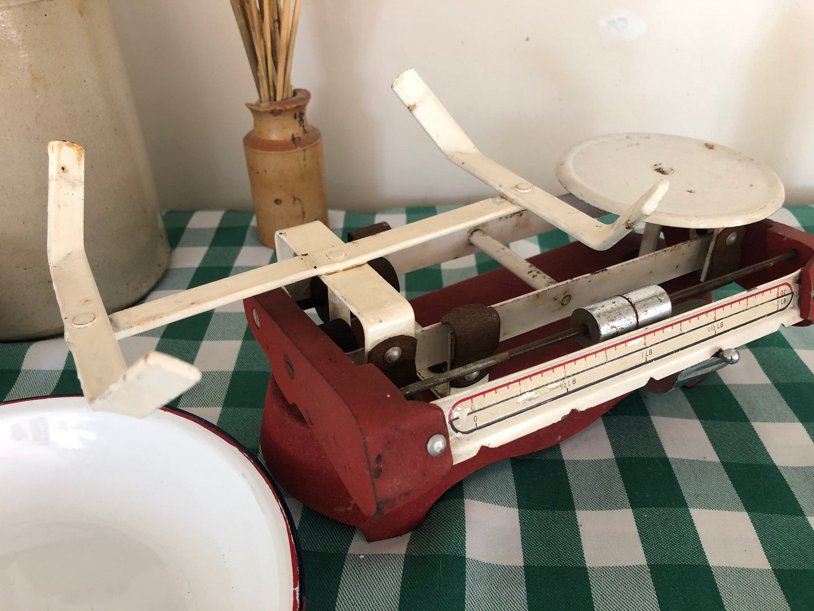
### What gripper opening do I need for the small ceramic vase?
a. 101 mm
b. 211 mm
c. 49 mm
c. 49 mm

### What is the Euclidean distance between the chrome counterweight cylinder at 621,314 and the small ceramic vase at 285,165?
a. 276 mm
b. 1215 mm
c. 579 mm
a. 276 mm

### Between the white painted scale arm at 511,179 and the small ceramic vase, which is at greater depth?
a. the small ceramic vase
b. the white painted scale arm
a. the small ceramic vase

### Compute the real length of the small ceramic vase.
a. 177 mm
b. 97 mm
b. 97 mm

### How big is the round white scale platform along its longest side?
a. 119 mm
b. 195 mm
a. 119 mm

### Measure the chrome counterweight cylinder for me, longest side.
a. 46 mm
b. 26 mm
a. 46 mm

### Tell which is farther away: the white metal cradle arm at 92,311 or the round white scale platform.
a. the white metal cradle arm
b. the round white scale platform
b. the round white scale platform

